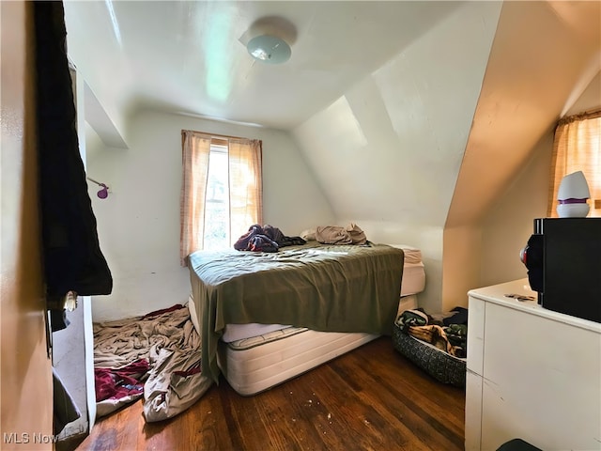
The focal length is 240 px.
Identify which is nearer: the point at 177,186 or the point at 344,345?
the point at 344,345

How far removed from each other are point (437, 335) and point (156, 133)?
3.42 metres

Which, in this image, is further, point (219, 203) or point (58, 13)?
point (219, 203)

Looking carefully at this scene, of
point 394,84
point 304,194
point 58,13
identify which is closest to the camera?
point 58,13

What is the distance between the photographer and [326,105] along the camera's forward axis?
2.54 m

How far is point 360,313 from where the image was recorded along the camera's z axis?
81.2 inches

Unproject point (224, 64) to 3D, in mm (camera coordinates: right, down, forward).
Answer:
(-578, -1232, 1839)

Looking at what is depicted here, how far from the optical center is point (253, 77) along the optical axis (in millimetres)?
2016

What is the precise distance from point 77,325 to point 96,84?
146cm

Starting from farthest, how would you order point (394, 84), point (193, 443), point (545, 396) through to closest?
point (394, 84)
point (193, 443)
point (545, 396)

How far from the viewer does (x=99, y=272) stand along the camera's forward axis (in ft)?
2.25

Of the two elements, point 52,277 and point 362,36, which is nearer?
point 52,277

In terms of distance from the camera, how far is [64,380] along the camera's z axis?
1.21 meters

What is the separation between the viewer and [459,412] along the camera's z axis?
1.42 meters

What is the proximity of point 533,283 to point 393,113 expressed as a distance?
5.29ft

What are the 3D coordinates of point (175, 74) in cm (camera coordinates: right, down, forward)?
(-103, -124, 198)

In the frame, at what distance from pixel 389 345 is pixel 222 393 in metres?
1.43

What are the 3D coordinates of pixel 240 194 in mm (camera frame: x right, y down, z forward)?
(-776, -397, 3129)

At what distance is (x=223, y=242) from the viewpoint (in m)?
3.07

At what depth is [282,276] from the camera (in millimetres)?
1689

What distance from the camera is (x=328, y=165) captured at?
10.7 ft

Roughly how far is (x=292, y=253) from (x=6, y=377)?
1.94 m

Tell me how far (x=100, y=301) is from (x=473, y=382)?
10.4 feet
